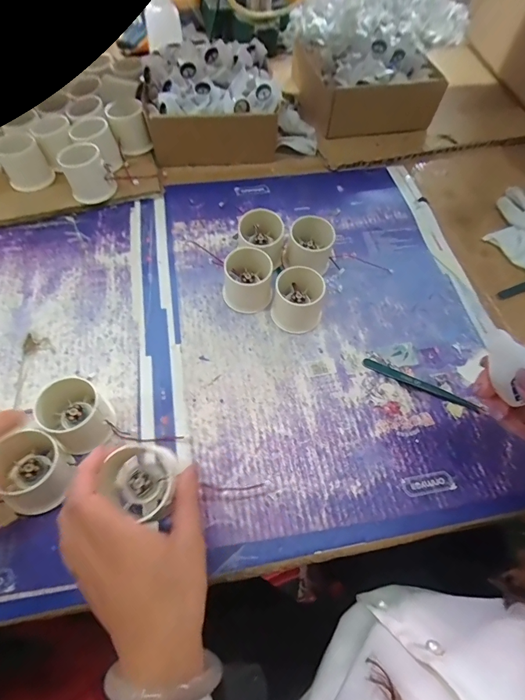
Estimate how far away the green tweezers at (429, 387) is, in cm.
38.4
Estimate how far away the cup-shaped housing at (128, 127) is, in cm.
53.1
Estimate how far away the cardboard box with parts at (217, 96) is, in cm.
54.5
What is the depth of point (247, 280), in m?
0.394
